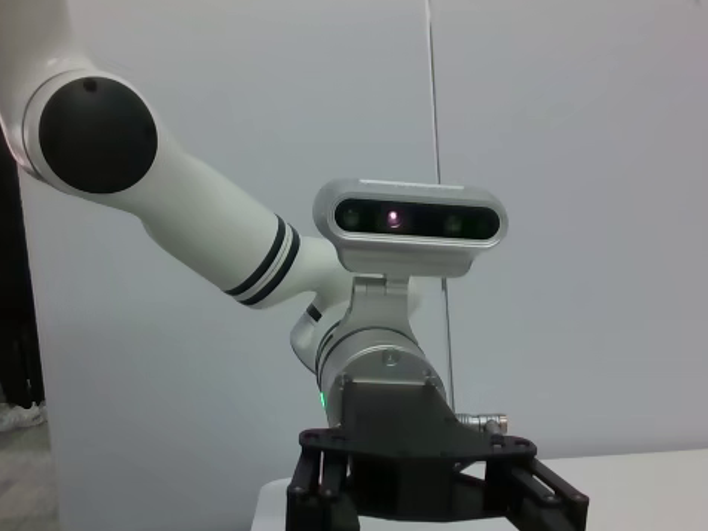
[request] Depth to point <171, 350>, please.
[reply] 0.870 m.
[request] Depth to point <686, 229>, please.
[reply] 0.867 m.
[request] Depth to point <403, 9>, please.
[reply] 0.834 m.
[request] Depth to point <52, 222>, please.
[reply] 0.858 m.
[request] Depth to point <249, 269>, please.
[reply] 0.532 m.
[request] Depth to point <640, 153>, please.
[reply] 0.858 m.
